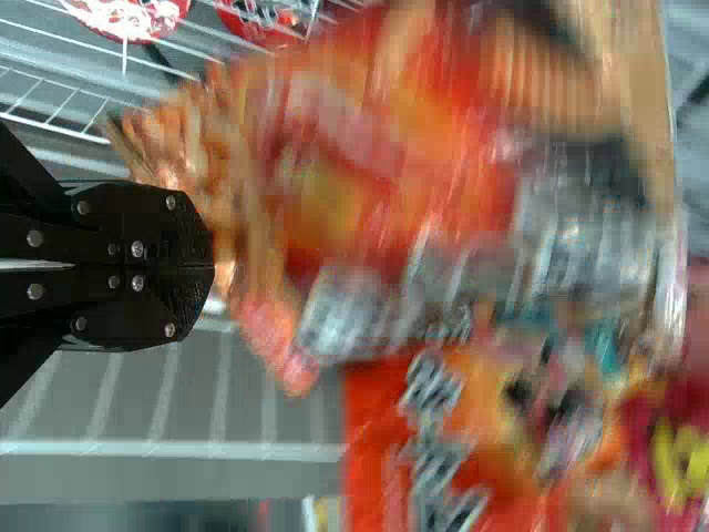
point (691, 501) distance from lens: 21 centimeters
